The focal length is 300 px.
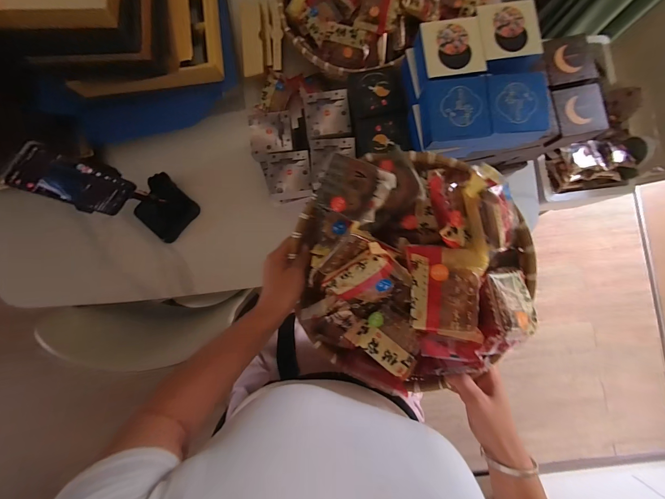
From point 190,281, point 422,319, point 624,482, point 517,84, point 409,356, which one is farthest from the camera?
point 624,482

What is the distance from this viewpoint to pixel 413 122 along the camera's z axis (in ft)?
1.586

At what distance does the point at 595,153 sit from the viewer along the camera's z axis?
80.2cm

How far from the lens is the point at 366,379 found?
410mm

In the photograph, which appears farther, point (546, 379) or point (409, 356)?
point (546, 379)

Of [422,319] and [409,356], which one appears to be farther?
[409,356]

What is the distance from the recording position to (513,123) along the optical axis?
1.400 feet

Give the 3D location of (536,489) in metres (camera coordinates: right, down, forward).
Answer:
(0.235, 0.277, 0.344)

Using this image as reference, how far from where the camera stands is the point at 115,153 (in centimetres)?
73.2

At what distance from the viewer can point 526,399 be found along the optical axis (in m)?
1.351

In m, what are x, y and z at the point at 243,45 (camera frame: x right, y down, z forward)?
(-0.210, -0.478, 0.695)

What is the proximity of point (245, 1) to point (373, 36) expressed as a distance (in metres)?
0.320

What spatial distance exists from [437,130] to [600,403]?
1.612m

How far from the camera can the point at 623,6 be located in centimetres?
104.6

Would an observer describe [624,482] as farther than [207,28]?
Yes

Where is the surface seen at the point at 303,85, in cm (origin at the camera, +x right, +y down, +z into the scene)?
(-7.0, -39.4, 71.5)

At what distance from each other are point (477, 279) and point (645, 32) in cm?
117.1

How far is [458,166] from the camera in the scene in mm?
402

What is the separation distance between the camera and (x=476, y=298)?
34.6 cm

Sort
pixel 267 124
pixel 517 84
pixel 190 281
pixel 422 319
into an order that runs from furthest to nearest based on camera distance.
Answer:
pixel 190 281, pixel 267 124, pixel 517 84, pixel 422 319

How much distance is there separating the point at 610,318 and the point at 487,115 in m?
1.504

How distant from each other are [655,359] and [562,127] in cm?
145.4

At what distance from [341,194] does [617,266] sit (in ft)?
5.258
